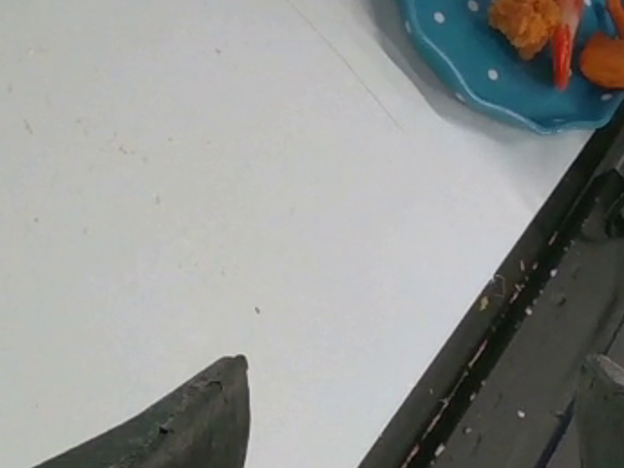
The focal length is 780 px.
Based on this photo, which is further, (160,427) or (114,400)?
(114,400)

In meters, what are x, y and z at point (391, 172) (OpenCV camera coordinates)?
(0.046, -0.034, 0.436)

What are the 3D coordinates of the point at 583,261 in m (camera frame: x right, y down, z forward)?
(0.172, 0.017, 0.475)

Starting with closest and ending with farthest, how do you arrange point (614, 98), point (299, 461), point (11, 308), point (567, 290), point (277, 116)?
1. point (11, 308)
2. point (299, 461)
3. point (277, 116)
4. point (567, 290)
5. point (614, 98)

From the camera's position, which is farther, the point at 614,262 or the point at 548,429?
the point at 614,262

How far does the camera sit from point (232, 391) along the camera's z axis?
5.34 inches

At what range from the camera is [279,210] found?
403 millimetres

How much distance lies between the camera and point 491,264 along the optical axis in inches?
17.71

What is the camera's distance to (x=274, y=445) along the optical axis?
37.1 cm

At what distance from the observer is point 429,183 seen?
1.461 ft

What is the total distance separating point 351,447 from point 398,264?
10.1 cm

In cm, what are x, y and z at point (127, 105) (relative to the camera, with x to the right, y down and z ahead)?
(-8.5, -6.0, 38.5)

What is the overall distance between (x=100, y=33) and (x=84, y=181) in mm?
75

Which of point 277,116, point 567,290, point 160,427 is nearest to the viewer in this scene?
point 160,427

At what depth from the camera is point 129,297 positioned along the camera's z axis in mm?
363

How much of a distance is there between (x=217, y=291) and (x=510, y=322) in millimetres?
175

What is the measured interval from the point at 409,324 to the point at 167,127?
160mm

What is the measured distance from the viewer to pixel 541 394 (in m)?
0.437

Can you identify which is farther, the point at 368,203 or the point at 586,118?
the point at 586,118

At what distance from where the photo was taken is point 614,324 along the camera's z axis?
1.549 feet

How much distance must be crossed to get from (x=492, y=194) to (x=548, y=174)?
50 mm

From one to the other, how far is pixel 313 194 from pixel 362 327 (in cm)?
7.4

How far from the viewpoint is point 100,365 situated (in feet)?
1.148
